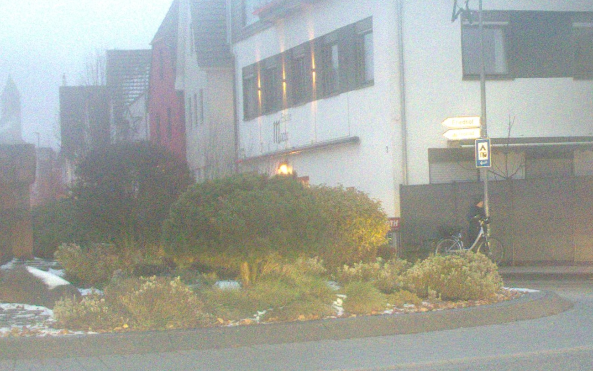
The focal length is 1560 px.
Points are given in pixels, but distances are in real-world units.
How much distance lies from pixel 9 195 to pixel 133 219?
306 cm

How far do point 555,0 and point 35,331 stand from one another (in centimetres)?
2768

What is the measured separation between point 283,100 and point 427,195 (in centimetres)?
1196

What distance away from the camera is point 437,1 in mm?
38537

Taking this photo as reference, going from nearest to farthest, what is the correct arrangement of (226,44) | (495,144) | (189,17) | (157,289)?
(157,289)
(495,144)
(226,44)
(189,17)

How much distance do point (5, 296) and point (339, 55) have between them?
27674mm

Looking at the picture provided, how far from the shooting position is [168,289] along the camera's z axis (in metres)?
14.1

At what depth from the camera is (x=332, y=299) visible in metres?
15.5

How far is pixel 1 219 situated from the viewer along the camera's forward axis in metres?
18.2

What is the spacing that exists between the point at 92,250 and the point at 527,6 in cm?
2402

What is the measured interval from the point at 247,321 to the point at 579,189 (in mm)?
20580

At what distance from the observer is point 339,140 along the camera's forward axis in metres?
43.2

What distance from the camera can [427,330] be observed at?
581 inches

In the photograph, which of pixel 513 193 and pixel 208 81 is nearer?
pixel 513 193

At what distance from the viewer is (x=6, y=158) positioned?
1939 centimetres

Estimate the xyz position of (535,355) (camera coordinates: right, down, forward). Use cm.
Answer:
(197, 140, 1287)

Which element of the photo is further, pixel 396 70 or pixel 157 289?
pixel 396 70

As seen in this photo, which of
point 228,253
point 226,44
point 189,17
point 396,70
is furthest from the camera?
point 189,17

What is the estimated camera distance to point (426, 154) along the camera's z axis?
38.3m

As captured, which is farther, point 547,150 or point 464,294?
point 547,150

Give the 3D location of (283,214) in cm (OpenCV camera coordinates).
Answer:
(-13, 28, 1522)

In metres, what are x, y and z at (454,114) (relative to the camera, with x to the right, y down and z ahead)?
(3.64, -1.63, 35.92)

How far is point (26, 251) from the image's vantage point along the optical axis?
19030 mm
